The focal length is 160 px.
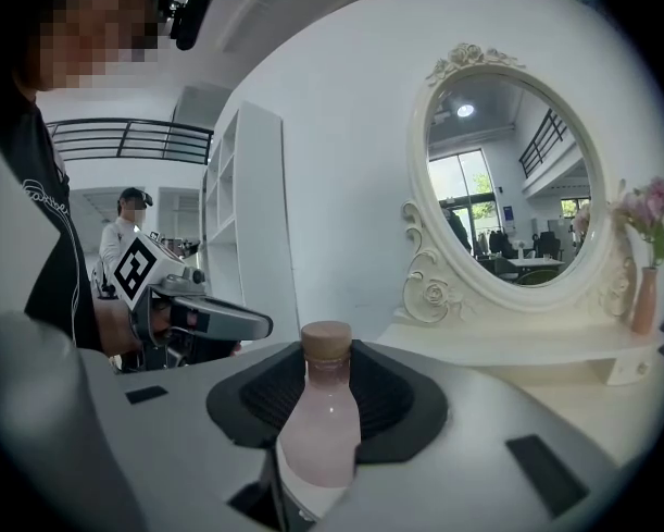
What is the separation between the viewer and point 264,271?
66.5 cm

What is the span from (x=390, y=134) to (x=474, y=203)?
0.318 m

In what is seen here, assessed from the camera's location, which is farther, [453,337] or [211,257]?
[211,257]

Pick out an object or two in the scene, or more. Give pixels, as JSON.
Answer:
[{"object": "pale pink bottle", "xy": [320, 434]}]

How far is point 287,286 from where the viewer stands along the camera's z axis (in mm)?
754

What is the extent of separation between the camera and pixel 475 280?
0.298 metres

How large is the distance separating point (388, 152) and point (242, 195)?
56.9 cm

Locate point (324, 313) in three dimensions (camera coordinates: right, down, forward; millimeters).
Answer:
(-31, 201, 675)

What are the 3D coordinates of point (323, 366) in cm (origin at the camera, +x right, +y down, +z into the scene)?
(-0.5, 6.5, 9.8)

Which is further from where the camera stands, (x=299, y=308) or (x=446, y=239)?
(x=299, y=308)

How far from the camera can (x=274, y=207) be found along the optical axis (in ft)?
2.330

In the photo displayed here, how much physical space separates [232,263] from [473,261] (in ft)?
4.539

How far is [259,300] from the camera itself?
640 mm

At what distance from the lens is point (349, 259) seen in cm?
57.1

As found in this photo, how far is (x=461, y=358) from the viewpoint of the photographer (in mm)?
247

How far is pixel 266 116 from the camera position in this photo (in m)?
0.658

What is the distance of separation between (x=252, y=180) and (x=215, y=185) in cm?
41.2

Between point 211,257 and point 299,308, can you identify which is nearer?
point 299,308
